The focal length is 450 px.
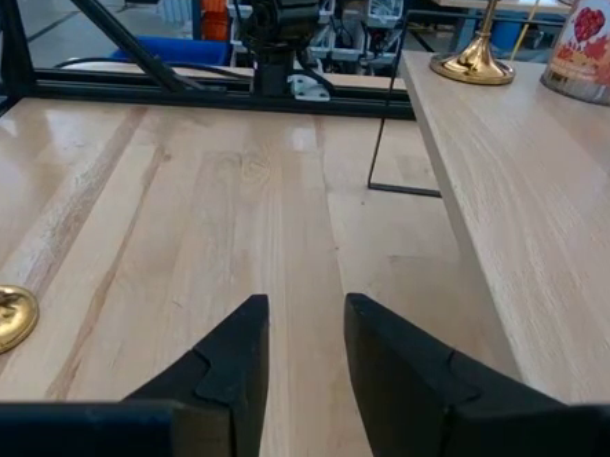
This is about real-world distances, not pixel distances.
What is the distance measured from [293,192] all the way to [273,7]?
250mm

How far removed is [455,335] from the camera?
0.347 metres

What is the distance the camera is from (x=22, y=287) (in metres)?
0.331

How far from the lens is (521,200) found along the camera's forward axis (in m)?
0.220

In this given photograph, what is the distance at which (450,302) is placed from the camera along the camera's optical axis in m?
0.375

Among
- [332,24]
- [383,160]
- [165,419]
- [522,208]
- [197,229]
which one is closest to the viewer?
[165,419]

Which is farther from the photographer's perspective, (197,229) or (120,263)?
(197,229)

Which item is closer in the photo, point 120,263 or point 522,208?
point 522,208

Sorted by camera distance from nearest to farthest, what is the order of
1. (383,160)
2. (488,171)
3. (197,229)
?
(488,171) → (197,229) → (383,160)

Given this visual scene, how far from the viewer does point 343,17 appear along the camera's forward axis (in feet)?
7.589

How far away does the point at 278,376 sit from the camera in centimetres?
29.7

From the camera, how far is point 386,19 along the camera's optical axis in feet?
7.052

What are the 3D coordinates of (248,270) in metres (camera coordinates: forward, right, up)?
(0.377, -0.049, -0.036)

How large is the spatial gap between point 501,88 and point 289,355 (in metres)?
0.253

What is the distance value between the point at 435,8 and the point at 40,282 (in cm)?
226.8

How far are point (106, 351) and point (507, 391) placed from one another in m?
0.291

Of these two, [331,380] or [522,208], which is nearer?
[522,208]

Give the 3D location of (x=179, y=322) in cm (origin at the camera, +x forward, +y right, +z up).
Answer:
(32.3, -9.3, -7.0)

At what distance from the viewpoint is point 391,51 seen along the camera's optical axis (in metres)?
2.292

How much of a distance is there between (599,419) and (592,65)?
376 mm

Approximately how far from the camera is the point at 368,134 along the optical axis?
2.031ft

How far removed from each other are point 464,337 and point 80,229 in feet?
1.115

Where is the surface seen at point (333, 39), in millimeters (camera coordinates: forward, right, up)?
(2315, 142, 965)
